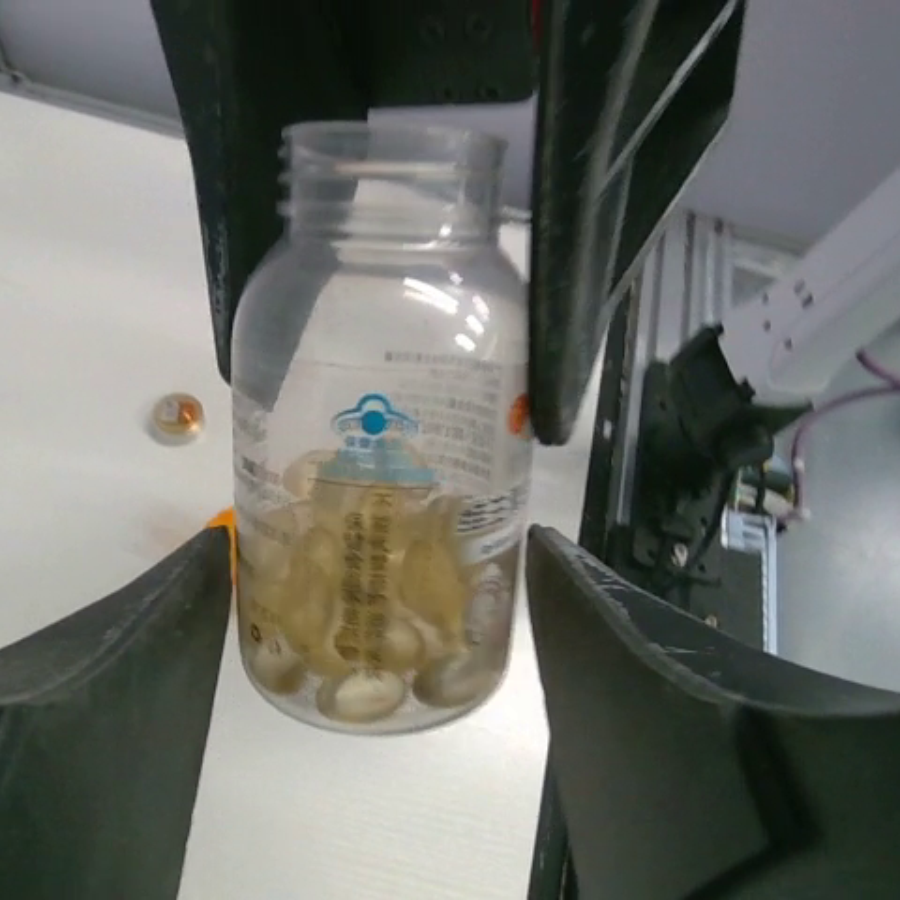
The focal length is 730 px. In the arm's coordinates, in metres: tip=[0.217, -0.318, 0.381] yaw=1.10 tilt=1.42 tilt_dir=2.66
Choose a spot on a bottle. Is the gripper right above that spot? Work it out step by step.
Bottle: pixel (385, 441)
Going straight down, the gripper lands at: (379, 542)
Offset right in the image ~ -0.003 m
Offset up in the image ~ -0.005 m, ignoring height (the point only appears above the landing spot because of the viewpoint)
Image right, in the arm's axes = (cos(yaw), sin(yaw)) = (cos(1.10), sin(1.10)) = (0.454, 0.891)
Image up, in the arm's axes = (-sin(yaw), cos(yaw)) = (-0.891, 0.454)
Move = offset right * image right + offset up * image up = -0.003 * (0.454, 0.891) + (-0.005) * (-0.891, 0.454) = (0.003, -0.005) m
Target = tip + move = (0.217, -0.318) + (0.003, -0.005) = (0.220, -0.323) m
Length of the move = sqrt(0.003**2 + (-0.005)**2) = 0.006 m
Lined up (within 0.02 m)? 0.006 < 0.02, so yes
